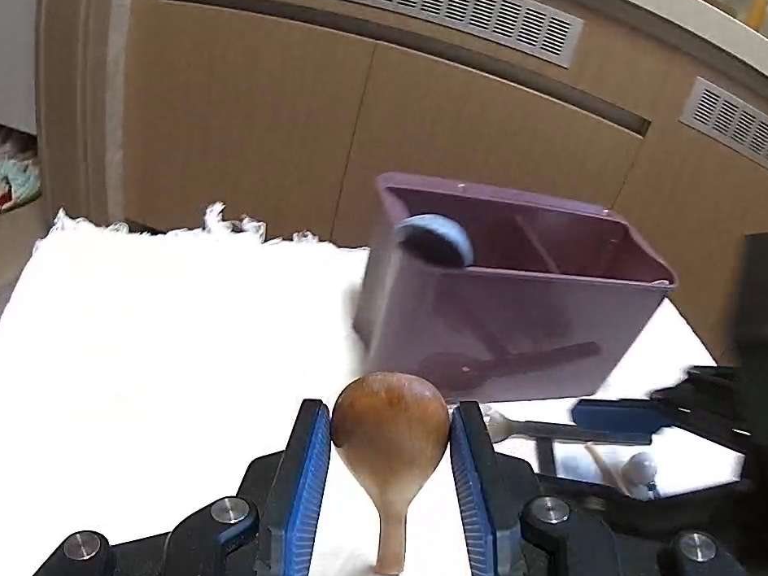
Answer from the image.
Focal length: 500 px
> Edge to edge, how wide is the blue-headed utensil located at <436, 237>?
1. 4 cm 2. 2 cm 3. 9 cm 4. 6 cm
1. 4 cm
> Which is nearer to the camera, would you say: the blue-headed utensil located at <436, 237> or the white-covered table located at <168, 350>?
1. the blue-headed utensil 2. the white-covered table
1. the blue-headed utensil
> Judging from the image, how far is the white-covered table located at <168, 350> from the purple utensil box located at <517, 293>?
1. 20 cm 2. 44 cm
1. 20 cm
